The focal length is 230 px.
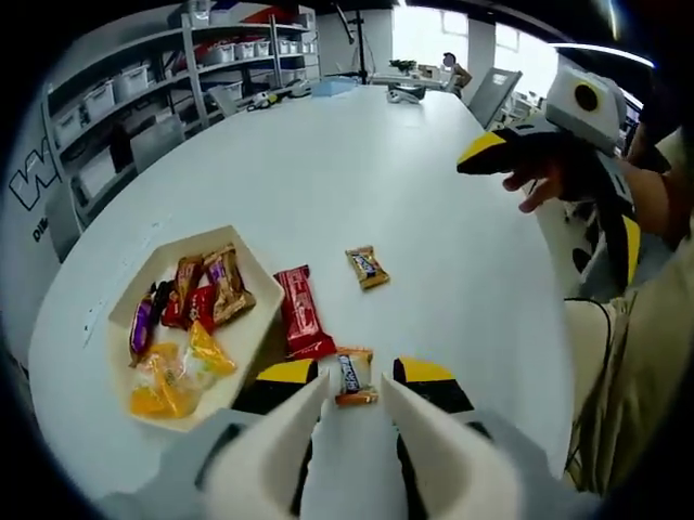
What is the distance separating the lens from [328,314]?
0.18m

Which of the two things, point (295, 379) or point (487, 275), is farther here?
point (487, 275)

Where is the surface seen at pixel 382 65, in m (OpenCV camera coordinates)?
(0.452, -2.941, 2.512)

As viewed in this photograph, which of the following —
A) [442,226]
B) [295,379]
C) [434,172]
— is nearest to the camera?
[295,379]

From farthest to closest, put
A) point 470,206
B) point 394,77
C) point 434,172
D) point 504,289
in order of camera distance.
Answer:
point 394,77
point 434,172
point 470,206
point 504,289

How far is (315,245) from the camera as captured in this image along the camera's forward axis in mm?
231

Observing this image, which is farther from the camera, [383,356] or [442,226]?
[442,226]

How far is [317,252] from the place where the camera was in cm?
22.4

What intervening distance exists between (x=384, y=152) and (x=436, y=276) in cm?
28.2

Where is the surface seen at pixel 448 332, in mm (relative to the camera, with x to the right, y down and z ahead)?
(76, 57, 163)

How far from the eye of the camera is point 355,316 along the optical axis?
6.98 inches

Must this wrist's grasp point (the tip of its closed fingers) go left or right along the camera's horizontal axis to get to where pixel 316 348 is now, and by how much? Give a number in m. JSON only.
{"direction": "left", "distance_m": 0.023}

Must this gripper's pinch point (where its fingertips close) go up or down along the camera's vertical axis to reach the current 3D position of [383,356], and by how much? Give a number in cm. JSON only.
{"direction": "down", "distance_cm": 2.0}

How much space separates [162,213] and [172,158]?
0.47 meters

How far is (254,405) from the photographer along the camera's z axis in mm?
65

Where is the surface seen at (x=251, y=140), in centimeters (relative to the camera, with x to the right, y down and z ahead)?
(-27.1, -32.1, 51.1)

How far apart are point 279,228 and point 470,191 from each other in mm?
267

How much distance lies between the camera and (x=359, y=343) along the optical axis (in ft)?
0.53

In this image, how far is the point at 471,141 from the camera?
1.478ft

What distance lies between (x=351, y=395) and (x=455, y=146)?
492mm

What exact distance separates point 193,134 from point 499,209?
8.013 ft

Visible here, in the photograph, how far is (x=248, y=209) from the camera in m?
0.28

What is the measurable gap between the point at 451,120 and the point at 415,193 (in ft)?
1.70

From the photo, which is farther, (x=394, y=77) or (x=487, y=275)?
(x=394, y=77)

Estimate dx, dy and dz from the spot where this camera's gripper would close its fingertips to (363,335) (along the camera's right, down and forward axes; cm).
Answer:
(1.1, 0.6, 4.2)

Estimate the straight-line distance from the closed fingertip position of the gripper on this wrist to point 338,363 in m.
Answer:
0.04

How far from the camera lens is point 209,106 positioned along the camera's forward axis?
1655 mm
